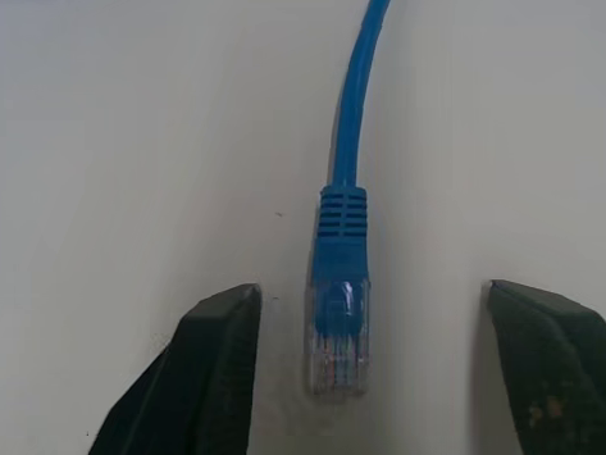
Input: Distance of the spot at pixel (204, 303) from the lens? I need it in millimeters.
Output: 101 mm
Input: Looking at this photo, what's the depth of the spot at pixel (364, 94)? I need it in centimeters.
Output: 12 cm
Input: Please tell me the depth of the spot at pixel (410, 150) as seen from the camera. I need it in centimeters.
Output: 12 cm
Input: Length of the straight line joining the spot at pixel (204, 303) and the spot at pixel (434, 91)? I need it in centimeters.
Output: 8 cm
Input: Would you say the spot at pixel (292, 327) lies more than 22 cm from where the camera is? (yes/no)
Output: no
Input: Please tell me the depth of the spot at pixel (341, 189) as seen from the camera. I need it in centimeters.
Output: 11 cm
